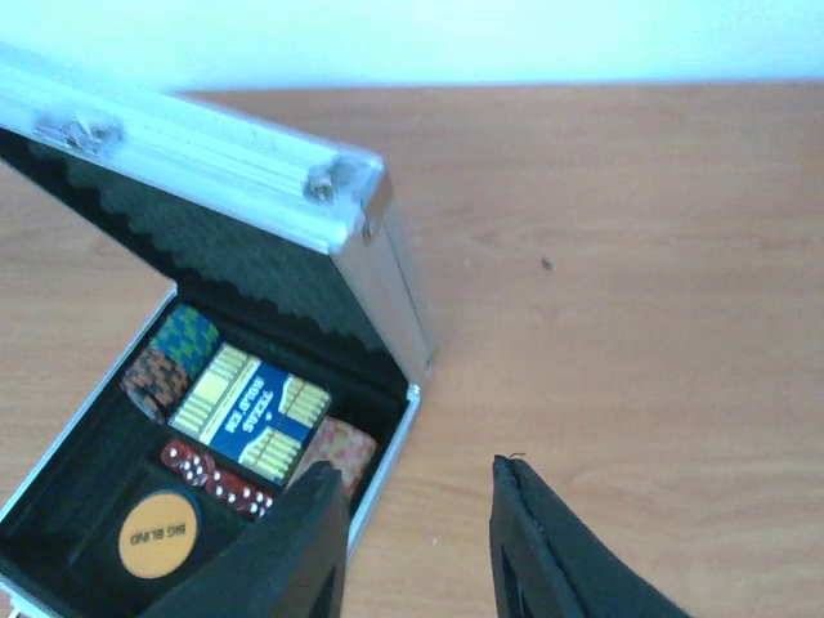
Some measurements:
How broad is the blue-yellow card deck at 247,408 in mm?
64
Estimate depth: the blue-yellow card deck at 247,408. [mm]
337
